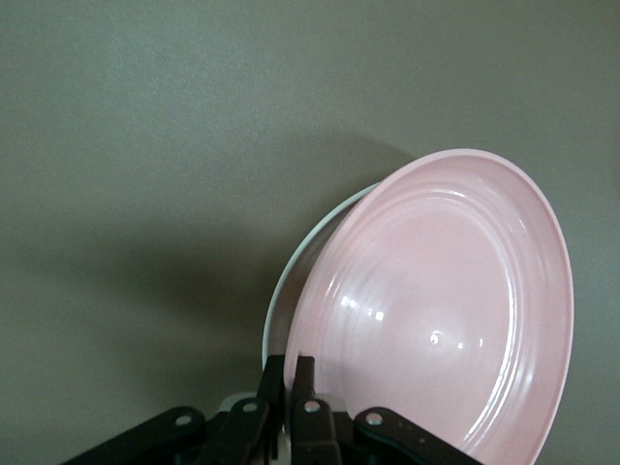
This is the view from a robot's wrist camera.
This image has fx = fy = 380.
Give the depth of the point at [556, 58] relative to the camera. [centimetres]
23.8 cm
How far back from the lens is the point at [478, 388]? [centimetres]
21.4 cm
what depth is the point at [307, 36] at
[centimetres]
19.9 cm
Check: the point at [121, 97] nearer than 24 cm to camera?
yes
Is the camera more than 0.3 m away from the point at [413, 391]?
no
